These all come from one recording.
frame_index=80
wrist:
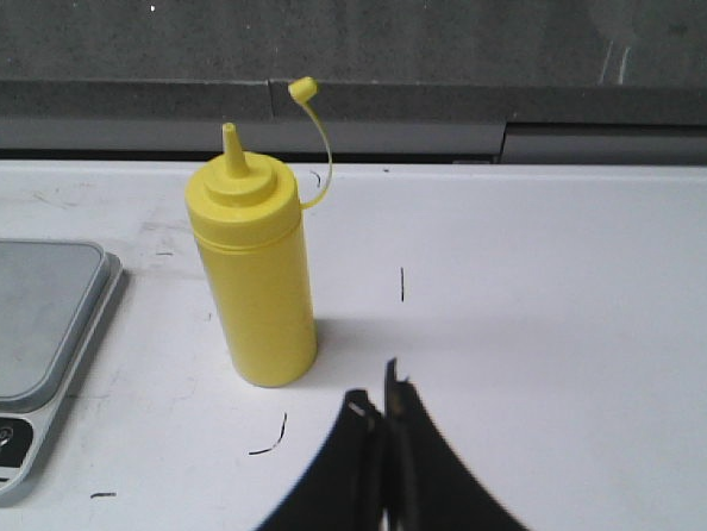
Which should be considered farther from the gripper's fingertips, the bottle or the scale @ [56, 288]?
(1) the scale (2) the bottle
1

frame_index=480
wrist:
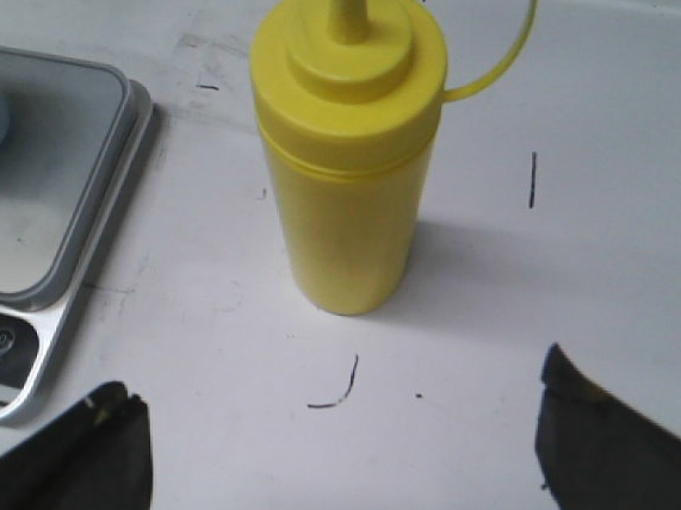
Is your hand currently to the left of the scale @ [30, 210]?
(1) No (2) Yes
1

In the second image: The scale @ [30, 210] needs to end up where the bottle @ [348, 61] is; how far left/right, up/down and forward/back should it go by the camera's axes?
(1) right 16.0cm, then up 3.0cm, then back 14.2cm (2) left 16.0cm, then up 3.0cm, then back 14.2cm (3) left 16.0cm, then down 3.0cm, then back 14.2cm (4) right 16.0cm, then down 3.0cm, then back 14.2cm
1

